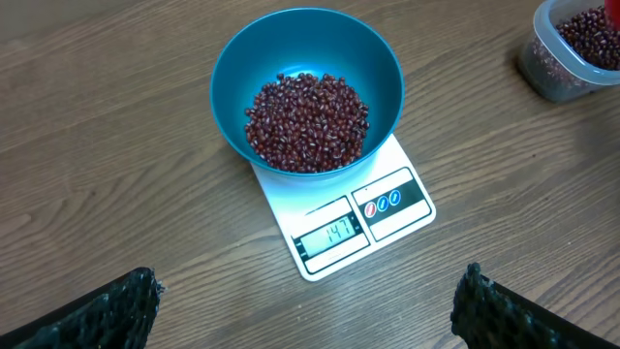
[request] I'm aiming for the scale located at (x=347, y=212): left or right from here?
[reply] right
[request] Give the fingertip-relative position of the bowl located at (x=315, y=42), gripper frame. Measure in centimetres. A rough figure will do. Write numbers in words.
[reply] zero centimetres right, five centimetres up, twenty-eight centimetres forward
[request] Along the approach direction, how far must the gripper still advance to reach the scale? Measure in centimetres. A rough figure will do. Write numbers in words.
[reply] twenty centimetres
